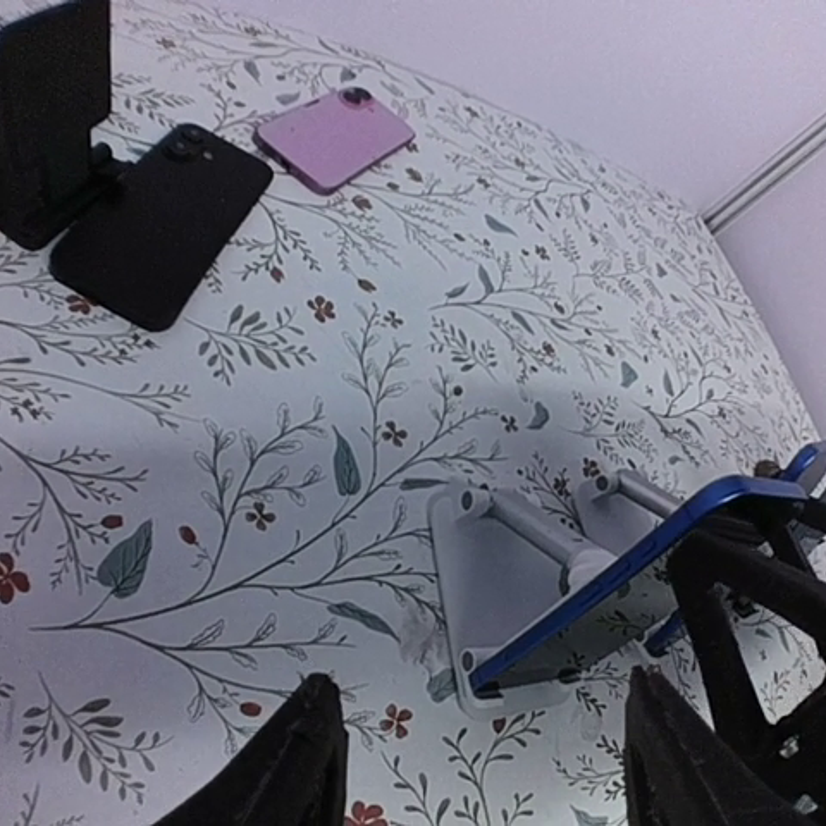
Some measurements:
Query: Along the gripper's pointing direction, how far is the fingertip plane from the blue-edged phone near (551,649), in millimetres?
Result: About 90 mm
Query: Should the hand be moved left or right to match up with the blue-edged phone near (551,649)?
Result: Right
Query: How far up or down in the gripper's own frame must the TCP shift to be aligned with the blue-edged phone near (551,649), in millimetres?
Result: Down by 91 mm
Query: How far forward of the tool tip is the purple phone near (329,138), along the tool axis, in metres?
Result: About 0.356 m
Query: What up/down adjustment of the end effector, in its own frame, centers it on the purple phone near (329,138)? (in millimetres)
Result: Up by 95 mm
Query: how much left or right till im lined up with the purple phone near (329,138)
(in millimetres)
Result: Left by 110 mm
